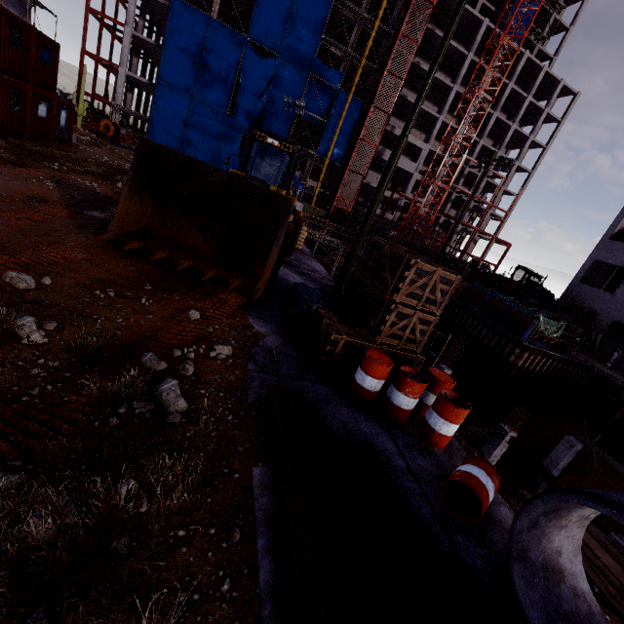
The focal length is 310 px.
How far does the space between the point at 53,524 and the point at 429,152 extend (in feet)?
190

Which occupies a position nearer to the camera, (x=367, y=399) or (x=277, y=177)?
(x=367, y=399)

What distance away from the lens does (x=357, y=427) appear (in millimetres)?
5113

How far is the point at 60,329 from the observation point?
4539mm

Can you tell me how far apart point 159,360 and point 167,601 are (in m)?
3.11

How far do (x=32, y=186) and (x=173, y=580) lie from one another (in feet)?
39.5

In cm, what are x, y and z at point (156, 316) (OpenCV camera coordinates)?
(-290, 8, 581)

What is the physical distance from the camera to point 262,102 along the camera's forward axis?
38.2 m

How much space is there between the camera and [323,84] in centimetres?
3941

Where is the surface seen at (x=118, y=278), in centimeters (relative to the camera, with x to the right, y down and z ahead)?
(-412, -72, 664)

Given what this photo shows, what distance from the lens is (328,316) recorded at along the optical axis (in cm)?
685

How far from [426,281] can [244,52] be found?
141 feet

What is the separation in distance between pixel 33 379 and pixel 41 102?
68.6 feet

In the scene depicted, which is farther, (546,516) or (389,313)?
(389,313)

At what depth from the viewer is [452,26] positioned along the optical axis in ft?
29.7

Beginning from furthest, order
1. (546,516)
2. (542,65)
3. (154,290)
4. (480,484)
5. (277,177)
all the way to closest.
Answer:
(542,65), (277,177), (154,290), (480,484), (546,516)

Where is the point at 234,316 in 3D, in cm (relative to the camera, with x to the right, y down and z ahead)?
(-171, 10, 690)

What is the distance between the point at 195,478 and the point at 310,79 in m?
47.0

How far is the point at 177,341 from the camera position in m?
5.41

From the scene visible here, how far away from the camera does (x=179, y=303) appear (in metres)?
6.44

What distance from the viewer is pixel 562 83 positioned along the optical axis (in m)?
47.0

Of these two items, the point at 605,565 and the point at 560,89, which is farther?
the point at 560,89

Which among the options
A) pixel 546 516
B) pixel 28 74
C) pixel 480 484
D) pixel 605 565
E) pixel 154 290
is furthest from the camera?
pixel 28 74
